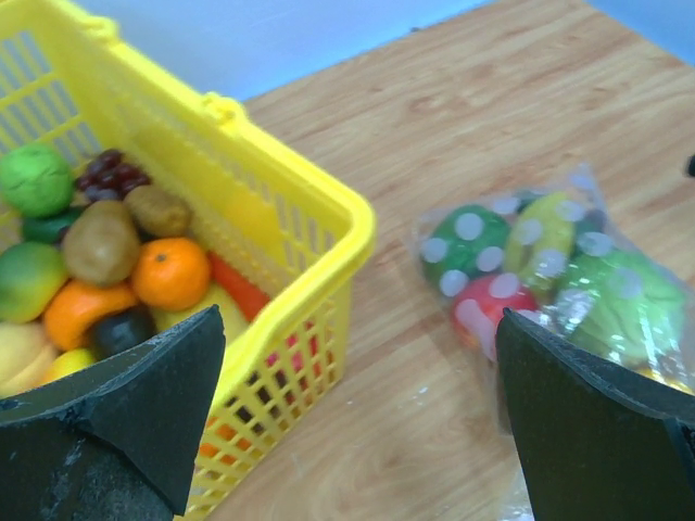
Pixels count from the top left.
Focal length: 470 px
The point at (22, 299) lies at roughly 42.0cm from the camera.
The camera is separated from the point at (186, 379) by 11.7cm.
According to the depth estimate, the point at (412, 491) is 39.2cm from the camera.
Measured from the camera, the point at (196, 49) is 63.3cm away.
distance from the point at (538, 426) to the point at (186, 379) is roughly 8.7cm
